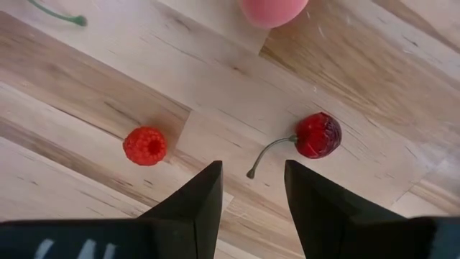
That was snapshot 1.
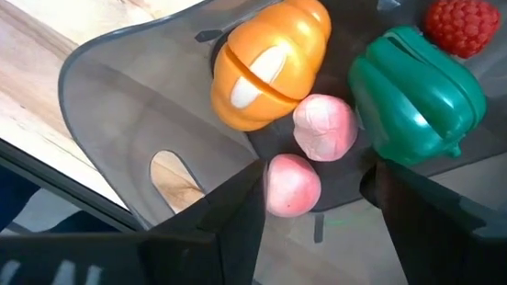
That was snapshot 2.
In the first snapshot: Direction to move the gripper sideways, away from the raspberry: right.
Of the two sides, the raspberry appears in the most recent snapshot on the right.
